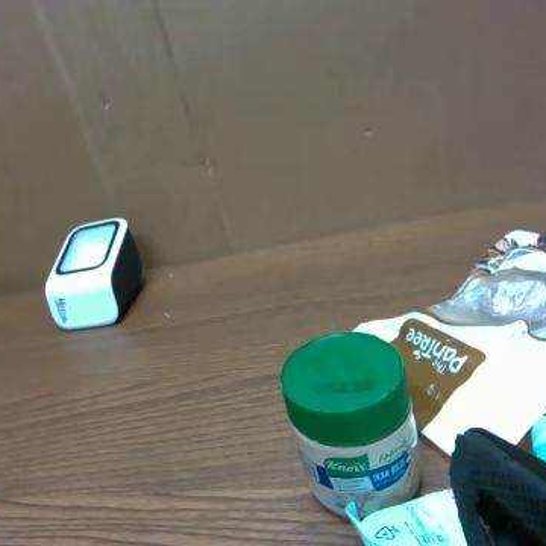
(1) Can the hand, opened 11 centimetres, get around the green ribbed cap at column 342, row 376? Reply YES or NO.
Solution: YES.
